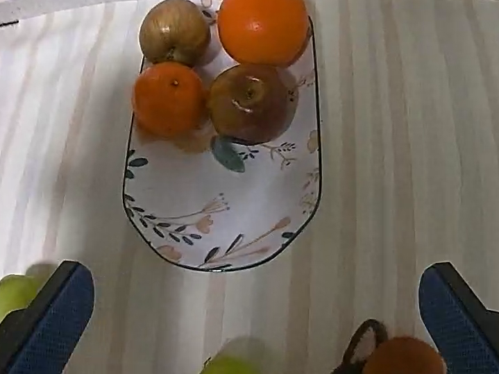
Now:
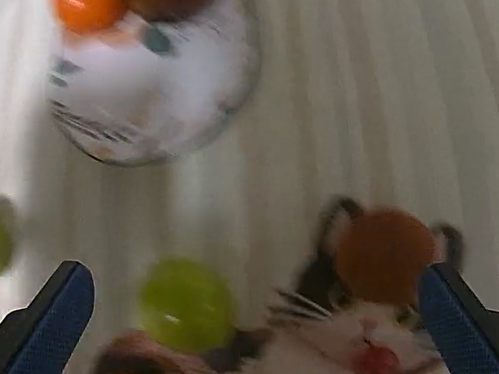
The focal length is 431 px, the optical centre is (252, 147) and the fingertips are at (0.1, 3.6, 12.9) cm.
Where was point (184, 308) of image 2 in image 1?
out of view
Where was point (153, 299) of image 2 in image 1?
out of view
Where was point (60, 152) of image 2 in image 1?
[118, 237]
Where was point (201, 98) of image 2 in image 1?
[264, 219]
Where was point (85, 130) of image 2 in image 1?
[151, 226]
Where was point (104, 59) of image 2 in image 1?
[175, 161]
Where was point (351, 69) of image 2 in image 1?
[394, 212]
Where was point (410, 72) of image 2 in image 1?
[441, 220]
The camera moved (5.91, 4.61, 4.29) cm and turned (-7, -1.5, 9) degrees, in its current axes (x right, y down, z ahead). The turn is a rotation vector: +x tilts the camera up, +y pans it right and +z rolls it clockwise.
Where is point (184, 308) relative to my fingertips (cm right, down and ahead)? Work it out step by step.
In image 1: out of view, so can't triangulate
Estimated depth ≈ 22.6 cm
Right of the camera ≈ -3.8 cm
Down from the camera ≈ 8.9 cm
From the fingertips = (right, down, depth) − fingertips = (-3.8, 8.9, 22.6) − (0.1, 3.6, 12.9) = (-3.9, 5.3, 9.7) cm
Would the fingertips close on that exact spot? no
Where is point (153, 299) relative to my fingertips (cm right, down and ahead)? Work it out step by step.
In image 1: out of view, so can't triangulate
Estimated depth ≈ 23.1 cm
Right of the camera ≈ -5.6 cm
Down from the camera ≈ 8.7 cm
From the fingertips = (right, down, depth) − fingertips = (-5.6, 8.7, 23.1) − (0.1, 3.6, 12.9) = (-5.7, 5.1, 10.2) cm
Would the fingertips close on that exact spot? no
